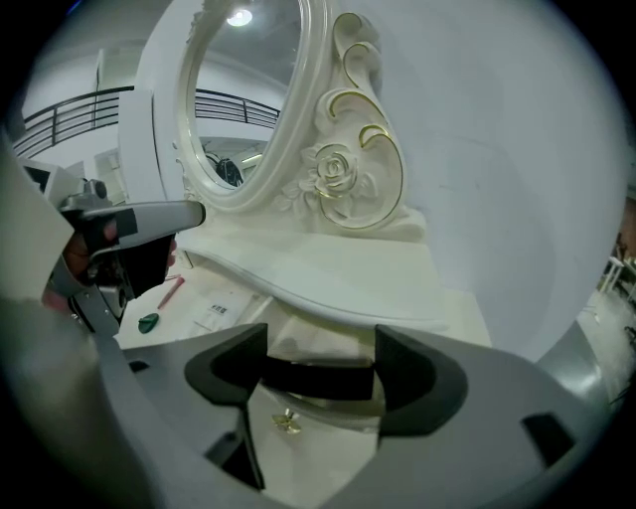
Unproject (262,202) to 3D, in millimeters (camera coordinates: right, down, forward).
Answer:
(-101, -88, 263)

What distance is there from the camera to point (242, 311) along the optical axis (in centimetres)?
22.2

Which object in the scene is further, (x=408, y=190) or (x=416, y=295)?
(x=408, y=190)

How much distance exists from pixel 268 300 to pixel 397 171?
20.1 cm

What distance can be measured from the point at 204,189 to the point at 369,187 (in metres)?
0.40

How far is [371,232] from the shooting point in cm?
19.6

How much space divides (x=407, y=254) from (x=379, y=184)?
3.60 inches

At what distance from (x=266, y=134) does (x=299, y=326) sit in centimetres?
523.3

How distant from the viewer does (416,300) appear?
101mm

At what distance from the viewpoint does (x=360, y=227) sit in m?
0.20

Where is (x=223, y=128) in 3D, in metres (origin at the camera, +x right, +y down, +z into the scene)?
(-2.288, -2.940, 2.672)

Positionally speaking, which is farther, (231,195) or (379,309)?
(231,195)

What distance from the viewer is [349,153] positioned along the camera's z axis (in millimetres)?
160

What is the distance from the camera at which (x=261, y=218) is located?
289 mm

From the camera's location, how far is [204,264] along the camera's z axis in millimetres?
388

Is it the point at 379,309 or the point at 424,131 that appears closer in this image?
the point at 379,309

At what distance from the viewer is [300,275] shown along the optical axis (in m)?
0.15
